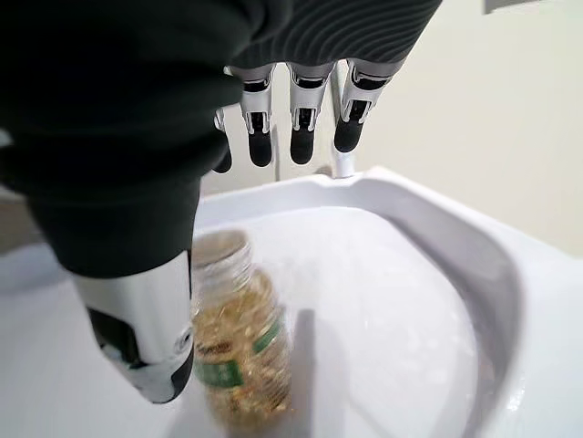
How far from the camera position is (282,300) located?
23.8cm

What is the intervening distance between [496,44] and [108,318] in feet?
2.298

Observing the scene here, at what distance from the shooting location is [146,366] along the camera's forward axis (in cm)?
7.1

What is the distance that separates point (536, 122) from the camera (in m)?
0.547

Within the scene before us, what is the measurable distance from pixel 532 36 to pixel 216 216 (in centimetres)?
65.0

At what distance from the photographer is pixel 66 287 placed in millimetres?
367

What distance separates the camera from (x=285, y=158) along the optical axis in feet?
2.025

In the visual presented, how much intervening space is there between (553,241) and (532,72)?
38.3cm

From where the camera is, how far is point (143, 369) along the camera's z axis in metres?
0.072

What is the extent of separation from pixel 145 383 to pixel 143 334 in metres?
0.019

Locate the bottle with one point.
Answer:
[239, 338]

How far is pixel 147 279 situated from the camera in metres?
0.061

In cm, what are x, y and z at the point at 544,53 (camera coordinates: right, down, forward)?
(47.1, -31.3, 50.0)

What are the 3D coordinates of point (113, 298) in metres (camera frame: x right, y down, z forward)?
(-0.037, 0.016, 0.060)

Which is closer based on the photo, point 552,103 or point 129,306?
point 129,306

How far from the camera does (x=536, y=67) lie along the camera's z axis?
0.510 metres

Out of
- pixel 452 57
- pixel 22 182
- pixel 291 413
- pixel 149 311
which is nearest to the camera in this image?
pixel 22 182
